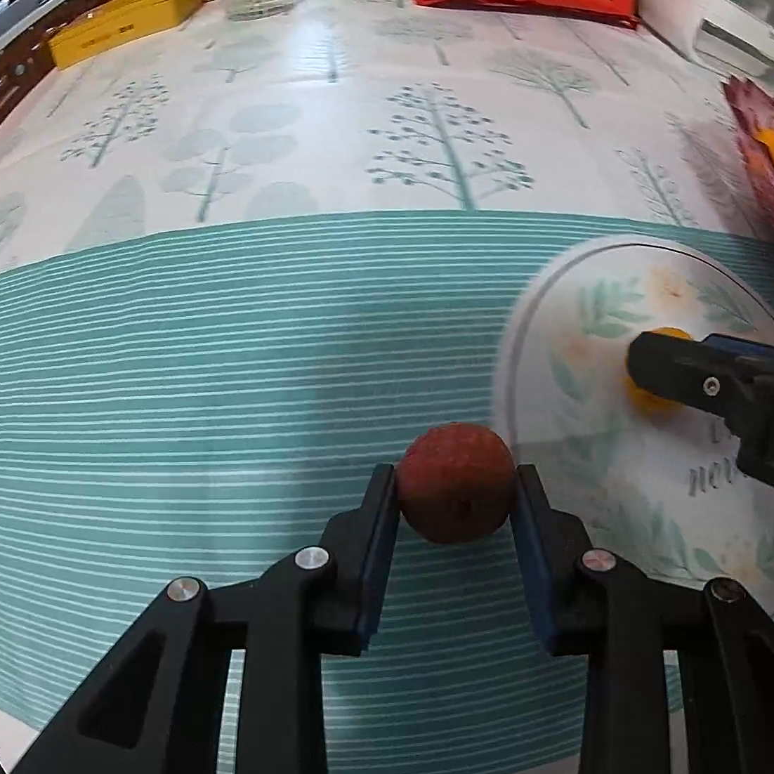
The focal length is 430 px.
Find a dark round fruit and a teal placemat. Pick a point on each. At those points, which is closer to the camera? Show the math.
Dark round fruit: at (456, 477), depth ≈ 10.6 cm
Teal placemat: at (124, 418), depth ≈ 12.9 cm
Comparison: 10.6 < 12.9
Closer: dark round fruit
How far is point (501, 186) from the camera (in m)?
0.204
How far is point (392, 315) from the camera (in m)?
0.163
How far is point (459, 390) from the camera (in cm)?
15.4
